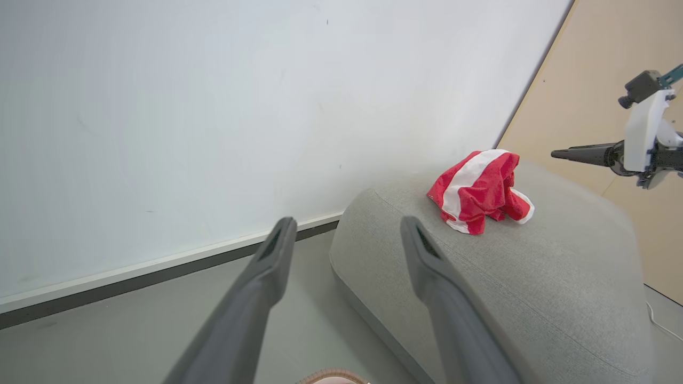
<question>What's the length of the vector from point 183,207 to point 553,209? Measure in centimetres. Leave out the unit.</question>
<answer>82.2</answer>
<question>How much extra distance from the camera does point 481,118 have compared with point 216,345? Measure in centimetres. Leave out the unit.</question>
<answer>117.8</answer>
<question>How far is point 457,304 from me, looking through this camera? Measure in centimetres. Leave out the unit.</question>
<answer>6.7</answer>
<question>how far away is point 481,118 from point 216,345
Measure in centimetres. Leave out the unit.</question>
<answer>143.8</answer>
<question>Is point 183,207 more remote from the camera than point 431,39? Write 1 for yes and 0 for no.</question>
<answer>0</answer>
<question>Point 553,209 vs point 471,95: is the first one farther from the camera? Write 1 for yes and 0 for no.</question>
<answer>0</answer>
